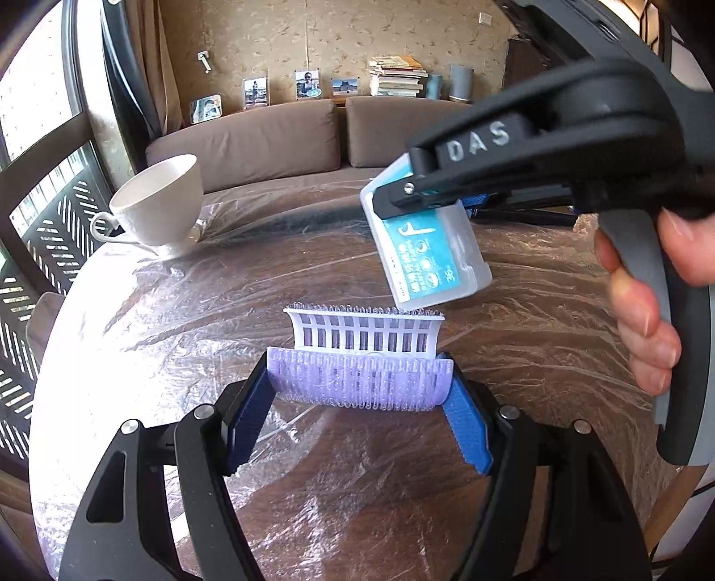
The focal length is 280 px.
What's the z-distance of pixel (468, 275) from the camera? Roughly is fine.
12 centimetres
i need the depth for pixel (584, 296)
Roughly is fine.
17 centimetres
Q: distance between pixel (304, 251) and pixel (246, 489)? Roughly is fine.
16 centimetres
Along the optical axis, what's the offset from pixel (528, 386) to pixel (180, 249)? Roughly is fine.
7 centimetres
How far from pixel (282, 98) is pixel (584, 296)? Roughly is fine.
147 centimetres
